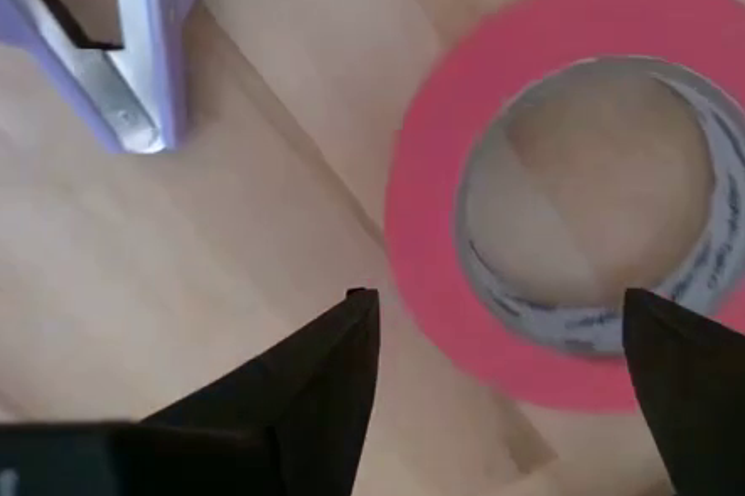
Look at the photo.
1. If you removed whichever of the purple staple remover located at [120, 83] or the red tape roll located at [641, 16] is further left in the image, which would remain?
the red tape roll
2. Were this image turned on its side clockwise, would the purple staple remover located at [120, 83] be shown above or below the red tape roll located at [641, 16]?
above
